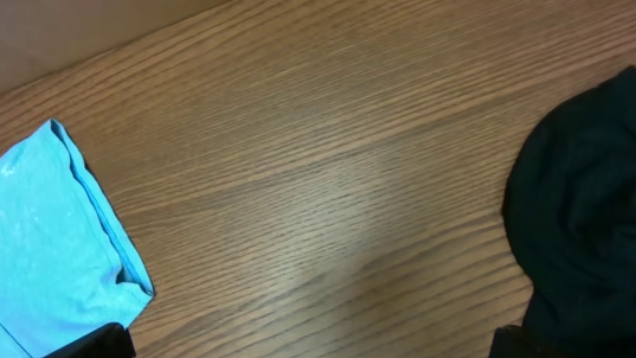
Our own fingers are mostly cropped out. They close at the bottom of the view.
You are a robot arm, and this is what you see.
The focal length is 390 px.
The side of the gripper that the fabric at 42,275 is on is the left.
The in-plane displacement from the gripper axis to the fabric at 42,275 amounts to 9 inches to the left and 5 inches down.
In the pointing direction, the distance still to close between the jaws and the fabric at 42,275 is 8 inches.
